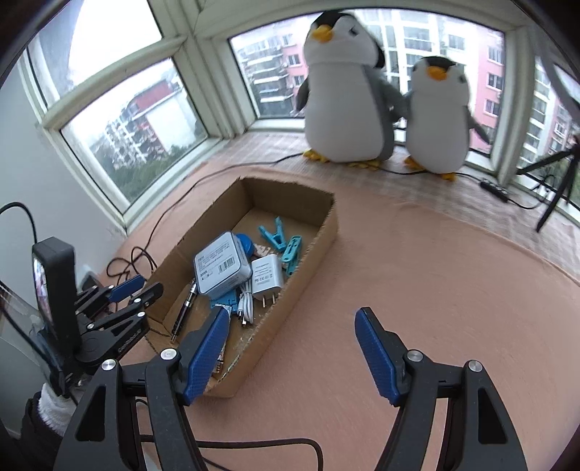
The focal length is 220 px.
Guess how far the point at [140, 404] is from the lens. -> About 20.9 cm.
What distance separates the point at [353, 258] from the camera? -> About 27.9 cm.
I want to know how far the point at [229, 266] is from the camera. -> About 25.7 cm.
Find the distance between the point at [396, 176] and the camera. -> About 35.1 cm.
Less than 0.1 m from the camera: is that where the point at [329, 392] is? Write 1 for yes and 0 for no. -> 0
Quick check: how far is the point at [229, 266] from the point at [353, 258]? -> About 15.5 cm.
